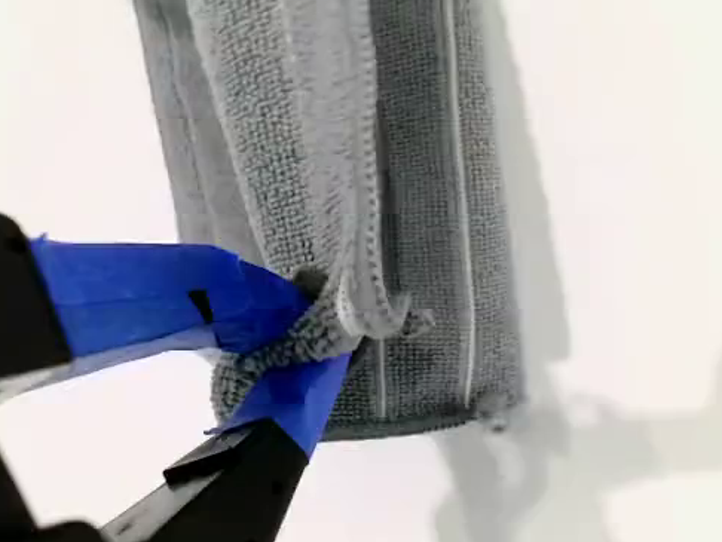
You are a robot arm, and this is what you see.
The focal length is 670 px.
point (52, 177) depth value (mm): 299
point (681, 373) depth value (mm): 184
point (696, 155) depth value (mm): 171
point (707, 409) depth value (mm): 182
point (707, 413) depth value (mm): 182
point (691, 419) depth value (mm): 184
